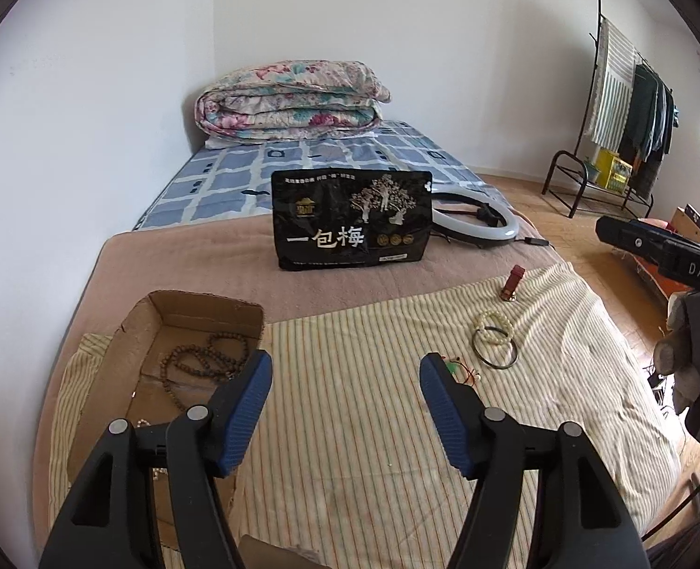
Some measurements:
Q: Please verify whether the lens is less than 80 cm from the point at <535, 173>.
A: nope
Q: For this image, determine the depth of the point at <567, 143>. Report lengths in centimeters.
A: 160.1 cm
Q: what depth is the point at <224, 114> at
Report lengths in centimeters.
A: 84.7 cm
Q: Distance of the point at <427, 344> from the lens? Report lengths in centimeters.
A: 34.4 cm
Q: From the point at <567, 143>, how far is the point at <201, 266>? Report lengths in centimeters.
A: 256.4 cm
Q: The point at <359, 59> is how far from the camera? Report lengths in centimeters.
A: 116.8 cm
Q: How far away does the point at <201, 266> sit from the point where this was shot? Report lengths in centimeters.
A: 43.0 cm
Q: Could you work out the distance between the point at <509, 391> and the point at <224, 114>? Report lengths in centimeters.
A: 113.7 cm
